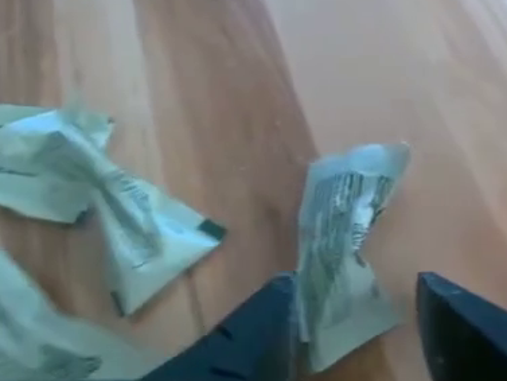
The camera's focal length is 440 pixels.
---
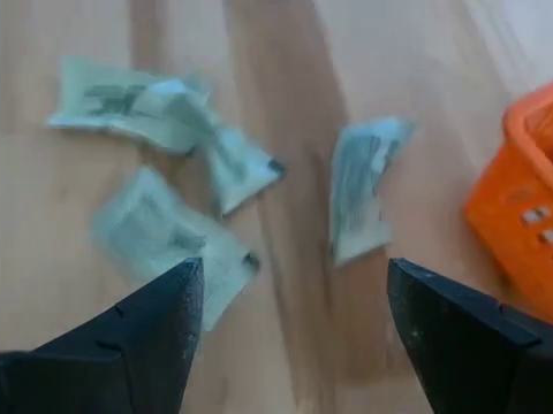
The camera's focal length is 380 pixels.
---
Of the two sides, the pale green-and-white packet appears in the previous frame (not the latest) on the right.
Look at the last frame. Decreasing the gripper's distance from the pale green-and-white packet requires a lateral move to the left.
